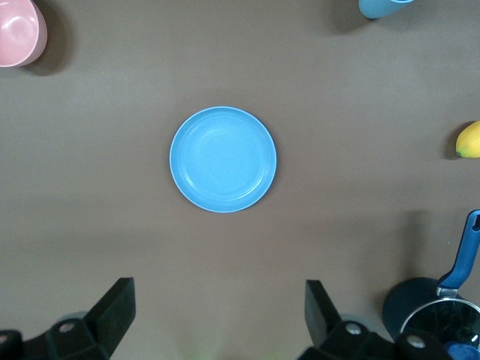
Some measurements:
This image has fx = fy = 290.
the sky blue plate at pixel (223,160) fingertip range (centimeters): 41.0
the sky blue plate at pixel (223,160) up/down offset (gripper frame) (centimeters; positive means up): 5.4
